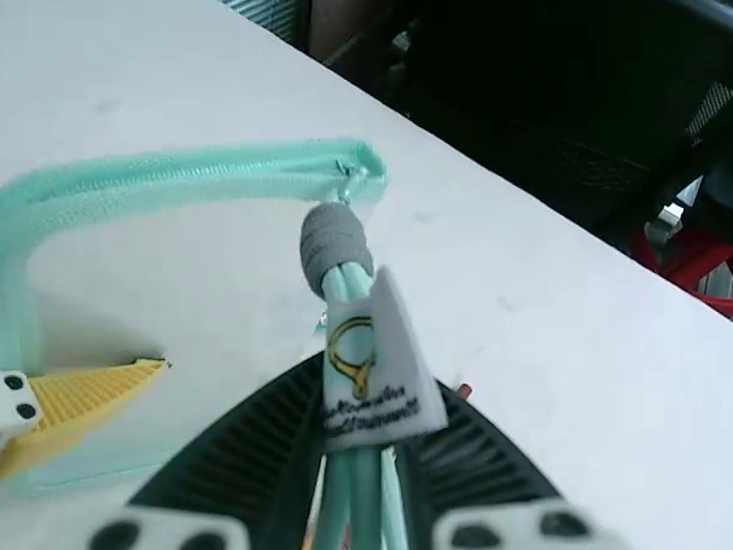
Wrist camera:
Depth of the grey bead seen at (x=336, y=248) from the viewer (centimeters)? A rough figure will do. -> Around 13cm
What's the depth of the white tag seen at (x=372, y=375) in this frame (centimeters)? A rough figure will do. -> Around 11cm
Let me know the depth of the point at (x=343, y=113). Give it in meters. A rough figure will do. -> Around 0.51m
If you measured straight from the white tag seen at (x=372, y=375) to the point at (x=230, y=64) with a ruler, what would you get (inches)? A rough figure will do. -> Around 18in
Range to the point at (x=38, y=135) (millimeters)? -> Around 419mm
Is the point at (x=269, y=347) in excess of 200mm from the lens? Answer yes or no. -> Yes
